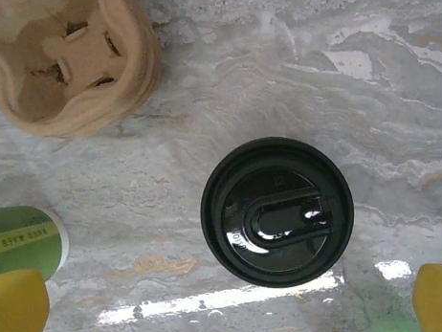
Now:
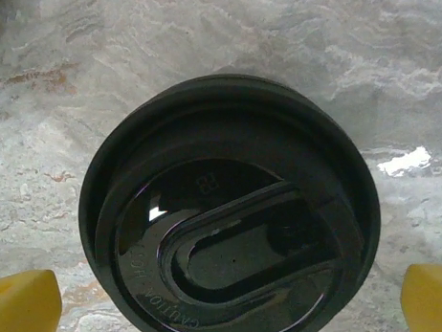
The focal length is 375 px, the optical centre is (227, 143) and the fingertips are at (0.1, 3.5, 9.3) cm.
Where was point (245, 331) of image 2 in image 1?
[278, 263]
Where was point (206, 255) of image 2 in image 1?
[268, 215]
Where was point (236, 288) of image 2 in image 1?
[279, 236]
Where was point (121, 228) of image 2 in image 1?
[231, 193]
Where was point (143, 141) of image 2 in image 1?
[251, 157]
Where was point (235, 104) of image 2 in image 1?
[297, 151]
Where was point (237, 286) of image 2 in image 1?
[280, 235]
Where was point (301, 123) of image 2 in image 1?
[325, 166]
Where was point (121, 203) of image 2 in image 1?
[236, 181]
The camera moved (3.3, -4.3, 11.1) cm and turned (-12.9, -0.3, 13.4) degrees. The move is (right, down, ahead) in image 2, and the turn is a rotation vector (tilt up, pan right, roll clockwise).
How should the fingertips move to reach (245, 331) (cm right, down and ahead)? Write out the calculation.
In image 1: (278, 263)
Lens distortion: small
Corrected for the turn = (278, 263) rotated by (12.9, 0.3, -13.4) degrees = (294, 161)
Disparity in y = 161 − 331 = -170 px
Pixels from centre = 161 − 143 = 18 px
Depth = (focal length × move down − pixels from centre × move ahead) / disparity = (375 × (-4.3) − 18 × 11.1) / (-170) = (-1612.5 − 199.8) / (-170) = -1812.3 / (-170) = 10.7 cm
Right of the camera = (x − centre x) × depth / focal length = (245 − 227) × 10.7 / 375 = 0.5 cm
Down from the camera = (y − centre y) × depth / focal length = (331 − 143) × 10.7 / 375 = 5.4 cm
From the fingertips = (right, down, depth) − fingertips = (0.5, 5.4, 10.7) − (0.1, 3.5, 9.3) = (0.4, 1.9, 1.4) cm
If I closed now, would that point be between the fingertips? no
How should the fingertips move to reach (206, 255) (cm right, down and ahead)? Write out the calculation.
In image 1: (268, 215)
Lens distortion: small
Corrected for the turn = (268, 215) rotated by (12.9, 0.3, -13.4) degrees = (275, 119)
Disparity in y = 119 − 255 = -136 px
Pixels from centre = 119 − 143 = -24 px
Depth = (focal length × move down − pixels from centre × move ahead) / disparity = (375 × (-4.3) − (-24) × 11.1) / (-136) = (-1612.5 − (-266.4)) / (-136) = -1346.1 / (-136) = 9.9 cm
Right of the camera = (x − centre x) × depth / focal length = (206 − 227) × 9.9 / 375 = -0.6 cm
Down from the camera = (y − centre y) × depth / focal length = (255 − 143) × 9.9 / 375 = 3.0 cm
From the fingertips = (right, down, depth) − fingertips = (-0.6, 3.0, 9.9) − (0.1, 3.5, 9.3) = (-0.7, -0.5, 0.6) cm
If I closed now, would that point be between the fingertips? maybe
